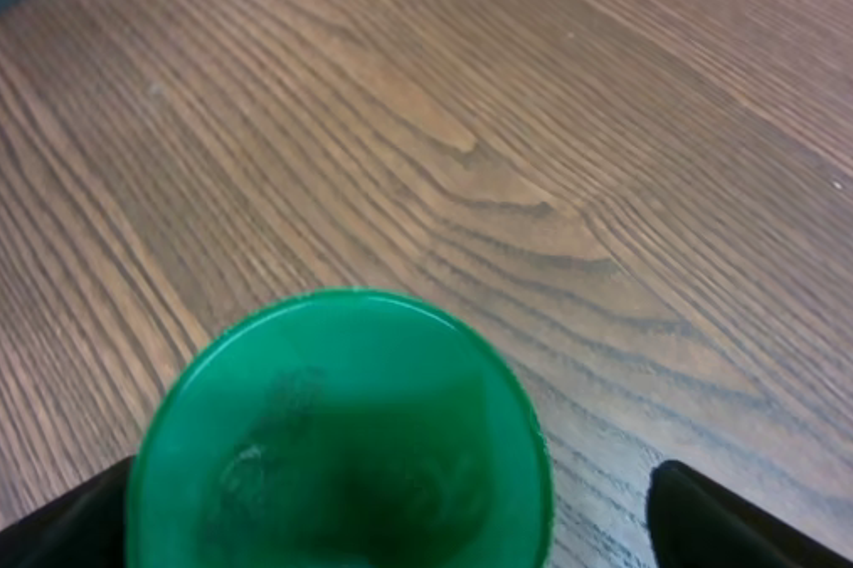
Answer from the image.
1. From the wrist camera view, how far is the green lid from the fingertips in cm?
around 1.9 cm
